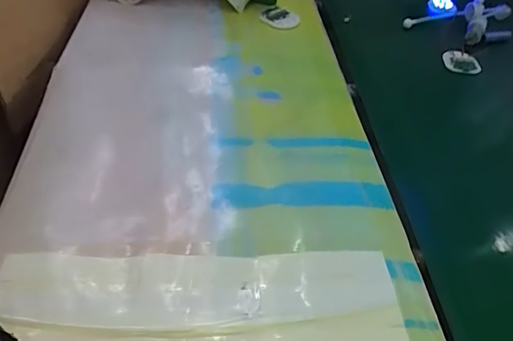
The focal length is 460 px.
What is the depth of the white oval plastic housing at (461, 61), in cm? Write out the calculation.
Edge pixels: (442, 60), (480, 65)
Real span ≈ 5.5 cm
Span in pixels = √((480 − 442)² + (65 − 60)²) = 38 px
Depth = focal length × real span ÷ span in pixels = 460 × 5.5 ÷ 38 = 66.6 cm
